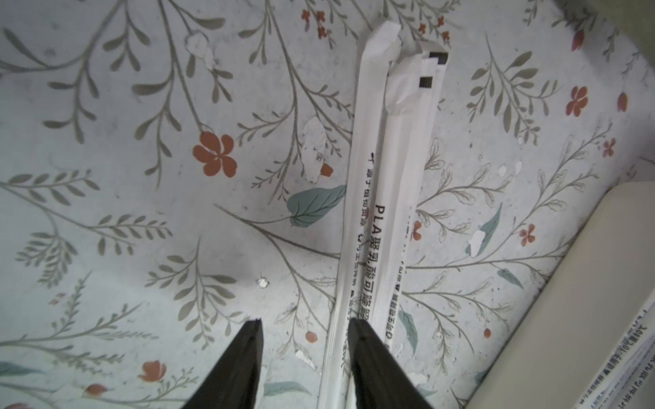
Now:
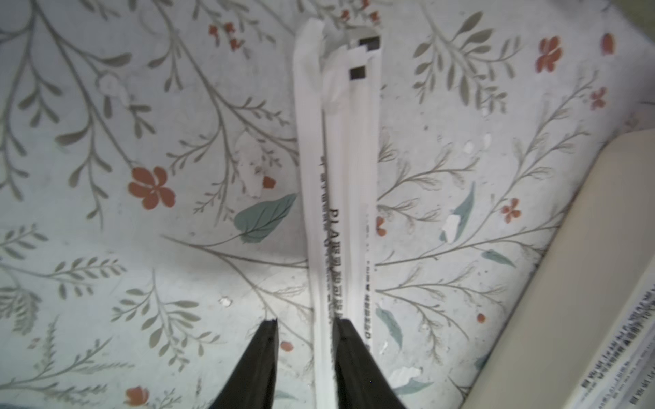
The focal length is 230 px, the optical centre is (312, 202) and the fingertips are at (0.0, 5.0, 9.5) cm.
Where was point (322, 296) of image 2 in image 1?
[345, 291]
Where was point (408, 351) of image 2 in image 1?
[420, 357]
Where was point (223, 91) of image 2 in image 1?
[303, 74]
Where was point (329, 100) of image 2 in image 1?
[395, 102]
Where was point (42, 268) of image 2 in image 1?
[86, 218]
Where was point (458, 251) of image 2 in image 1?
[478, 265]
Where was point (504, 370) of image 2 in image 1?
[503, 385]
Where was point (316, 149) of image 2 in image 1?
[369, 145]
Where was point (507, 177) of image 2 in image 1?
[528, 203]
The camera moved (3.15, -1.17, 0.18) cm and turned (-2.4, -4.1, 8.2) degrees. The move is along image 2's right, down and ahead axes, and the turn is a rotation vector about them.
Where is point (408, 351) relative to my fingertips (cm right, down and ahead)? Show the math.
Same point in image 1: (420, 357)
Lens distortion: small
Corrected for the turn = (420, 357) rotated by (2.4, 4.1, -8.2) degrees = (459, 331)
Disparity in x = 459 - 408 = 51 px
Pixels from centre = 459 - 312 = 147 px
Depth = (focal length · move right - pixels from centre · move ahead) / disparity = (230 · 3.15 - 147 · 0.18) / 51 = (724.5 - 26.46) / 51 = 698.04 / 51 = 13.7 cm
Right of the camera ≈ 5.8 cm
Down from the camera ≈ 8.4 cm
Offset = (right, down, depth) - fingertips = (5.8, 8.4, 13.7) - (0.0, 5.0, 9.5) = (5.8, 3.4, 4.2) cm
Is that point where the fingertips would close? no
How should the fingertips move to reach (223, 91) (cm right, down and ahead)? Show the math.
Same point in image 1: (303, 74)
Lens distortion: small
Corrected for the turn = (303, 74) rotated by (2.4, 4.1, -8.2) degrees = (300, 63)
Disparity in x = 300 - 223 = 77 px
Pixels from centre = 300 - 312 = -12 px
Depth = (focal length · move right - pixels from centre · move ahead) / disparity = (230 · 3.15 - (-12) · 0.18) / 77 = (724.5 - (-2.16)) / 77 = 726.66 / 77 = 9.4 cm
Right of the camera ≈ -3.6 cm
Down from the camera ≈ -4.3 cm
Offset = (right, down, depth) - fingertips = (-3.6, -4.3, 9.4) - (0.0, 5.0, 9.5) = (-3.6, -9.3, -0.1) cm
Is that point where the fingertips would close? no
